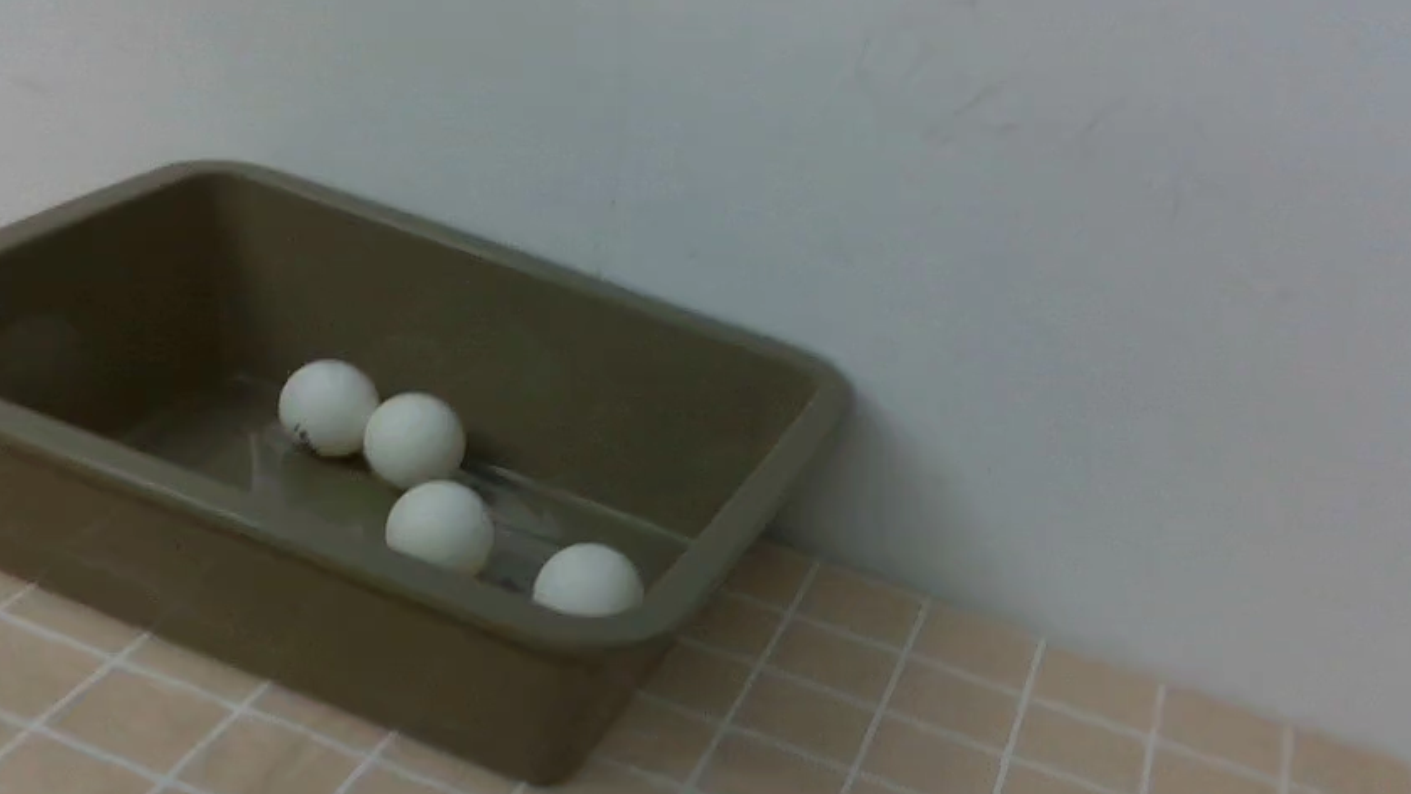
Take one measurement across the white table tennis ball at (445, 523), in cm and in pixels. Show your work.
True size ≈ 3.9 cm
Endpoints: (393, 506), (493, 539)
Size in the image = sqrt((493 - 393)^2 + (539 - 506)^2) = 105 px
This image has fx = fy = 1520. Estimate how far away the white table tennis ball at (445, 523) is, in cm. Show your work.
Distance = focal length * true size / size in the image = 1520 * 3.9 / 105 = 56.5 cm
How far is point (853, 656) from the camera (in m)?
0.588
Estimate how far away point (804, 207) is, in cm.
58.1
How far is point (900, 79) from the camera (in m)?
0.544
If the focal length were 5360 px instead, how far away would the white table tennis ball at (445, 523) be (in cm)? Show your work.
Distance = focal length * true size / size in the image = 5360 * 3.9 / 105 = 199.1 cm
